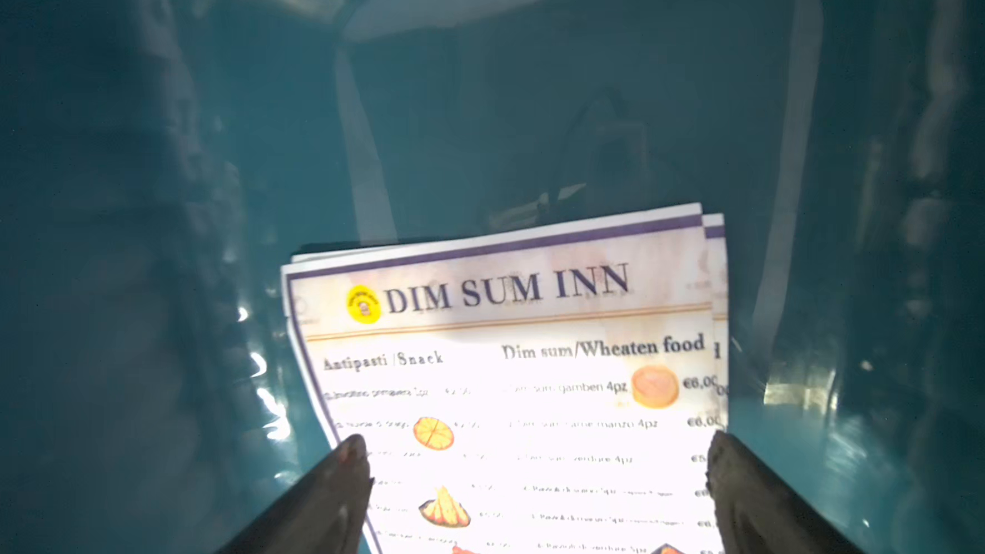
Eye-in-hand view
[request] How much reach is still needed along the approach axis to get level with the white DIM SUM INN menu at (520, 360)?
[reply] 3.1 cm or so.
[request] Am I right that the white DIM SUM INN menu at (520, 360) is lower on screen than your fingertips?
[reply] No.
